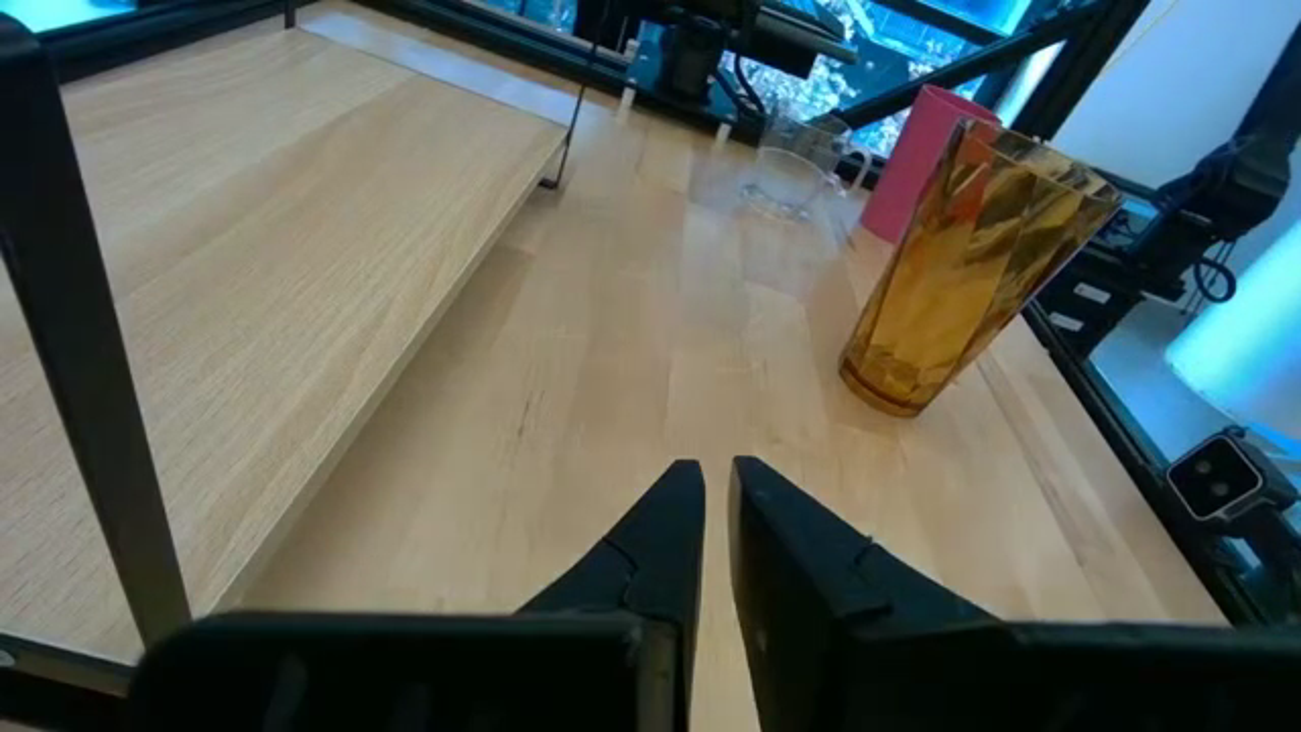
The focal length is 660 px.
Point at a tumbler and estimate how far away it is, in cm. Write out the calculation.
Location: (974, 267)
Opposite edges: (898, 415), (1048, 149)
Size in pixels = √((1048 - 898)² + (415 - 149)²) = 305 px
Physical size ≈ 17.0 cm
Distance = focal length × physical size / size in pixels = 660 × 17.0 / 305 = 36.8 cm
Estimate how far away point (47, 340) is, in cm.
8.0
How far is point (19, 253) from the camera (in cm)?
7.2
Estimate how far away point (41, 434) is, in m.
0.176
